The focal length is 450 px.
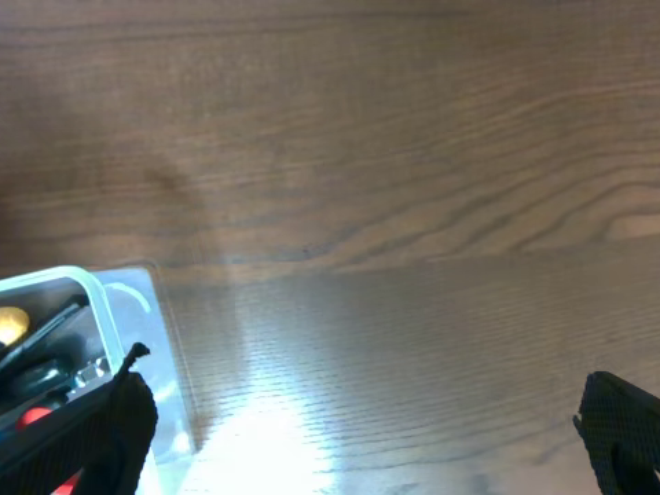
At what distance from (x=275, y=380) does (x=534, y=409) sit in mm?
213

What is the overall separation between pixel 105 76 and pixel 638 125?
16.59 inches

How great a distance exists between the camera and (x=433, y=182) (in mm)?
347

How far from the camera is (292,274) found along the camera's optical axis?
1.167 ft

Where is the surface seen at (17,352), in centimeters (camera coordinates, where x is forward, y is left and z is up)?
(34.9, 23.3, -7.9)

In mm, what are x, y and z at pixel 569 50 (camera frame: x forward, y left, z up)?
(337, -190, 157)

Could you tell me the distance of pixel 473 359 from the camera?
1.161ft

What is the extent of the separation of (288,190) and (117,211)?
0.133m

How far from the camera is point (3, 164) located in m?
0.360

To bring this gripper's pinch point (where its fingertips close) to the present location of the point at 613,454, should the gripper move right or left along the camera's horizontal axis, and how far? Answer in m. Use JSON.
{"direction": "right", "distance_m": 0.047}

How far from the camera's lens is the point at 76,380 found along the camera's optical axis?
35.6 cm

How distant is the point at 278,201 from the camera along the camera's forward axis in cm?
35.3

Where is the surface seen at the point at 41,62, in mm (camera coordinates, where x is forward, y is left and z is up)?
(354, 219, 141)

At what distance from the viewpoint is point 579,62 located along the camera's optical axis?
33.7cm

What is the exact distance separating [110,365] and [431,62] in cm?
34.1

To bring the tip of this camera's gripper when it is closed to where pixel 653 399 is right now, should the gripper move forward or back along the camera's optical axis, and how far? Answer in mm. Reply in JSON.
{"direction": "back", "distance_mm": 22}

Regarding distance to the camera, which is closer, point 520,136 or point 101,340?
point 520,136

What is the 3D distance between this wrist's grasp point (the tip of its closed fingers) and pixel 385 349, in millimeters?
269

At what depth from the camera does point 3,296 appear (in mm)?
363

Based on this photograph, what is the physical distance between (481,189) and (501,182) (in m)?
0.016

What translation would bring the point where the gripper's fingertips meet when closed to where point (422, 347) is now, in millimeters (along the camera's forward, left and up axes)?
(260, -68, -46)

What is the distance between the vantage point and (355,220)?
351 millimetres

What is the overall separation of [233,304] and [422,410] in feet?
0.574
